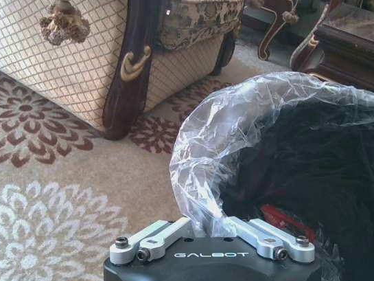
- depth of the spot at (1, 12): 797mm
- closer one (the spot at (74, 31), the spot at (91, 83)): The spot at (74, 31)
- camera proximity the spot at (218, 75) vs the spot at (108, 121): The spot at (108, 121)
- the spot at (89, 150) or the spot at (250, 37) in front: The spot at (89, 150)
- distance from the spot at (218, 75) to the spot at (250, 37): 1015mm
